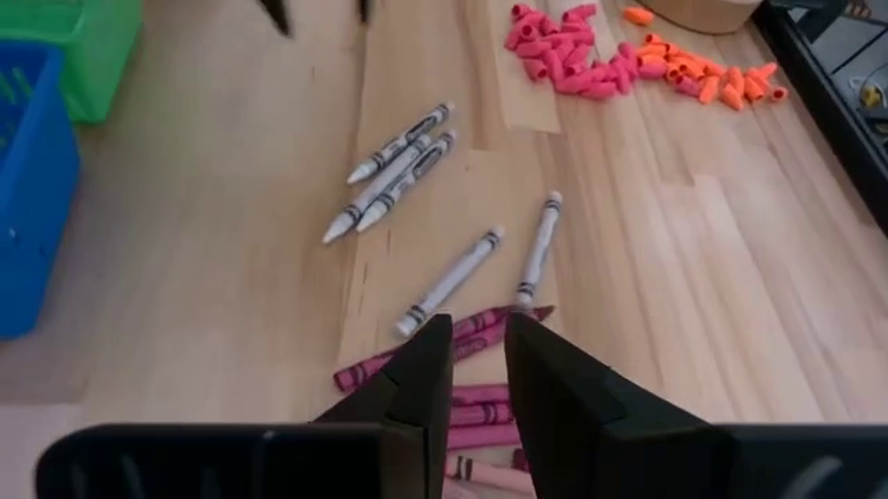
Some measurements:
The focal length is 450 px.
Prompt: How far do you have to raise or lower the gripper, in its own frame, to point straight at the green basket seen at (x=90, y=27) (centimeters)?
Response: up by 7.9

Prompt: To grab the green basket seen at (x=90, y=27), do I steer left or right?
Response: left

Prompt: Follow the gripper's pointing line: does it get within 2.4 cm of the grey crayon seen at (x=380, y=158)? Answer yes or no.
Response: no

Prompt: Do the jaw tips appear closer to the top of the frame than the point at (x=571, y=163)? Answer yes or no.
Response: no

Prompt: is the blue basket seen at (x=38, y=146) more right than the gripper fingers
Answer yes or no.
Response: no

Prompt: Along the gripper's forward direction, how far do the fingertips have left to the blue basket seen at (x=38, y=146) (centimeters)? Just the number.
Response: 6.6

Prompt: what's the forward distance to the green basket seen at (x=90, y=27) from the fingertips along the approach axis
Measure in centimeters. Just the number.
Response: 11.2

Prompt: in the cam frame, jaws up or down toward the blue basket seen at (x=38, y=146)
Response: up

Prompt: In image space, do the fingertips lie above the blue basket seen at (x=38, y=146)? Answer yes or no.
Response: no

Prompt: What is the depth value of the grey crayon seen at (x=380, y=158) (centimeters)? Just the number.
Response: 24.9

